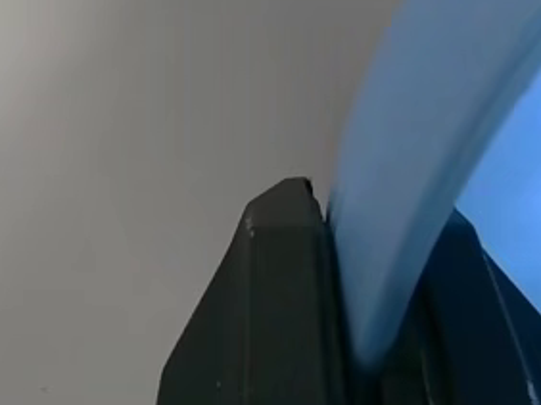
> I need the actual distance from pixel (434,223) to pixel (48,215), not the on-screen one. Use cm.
9.1 cm
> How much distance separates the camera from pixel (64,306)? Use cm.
13.9 cm
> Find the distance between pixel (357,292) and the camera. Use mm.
70 mm
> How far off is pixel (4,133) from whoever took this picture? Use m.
0.134 m
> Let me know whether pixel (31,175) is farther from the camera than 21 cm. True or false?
false
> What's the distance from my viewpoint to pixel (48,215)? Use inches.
5.4 in
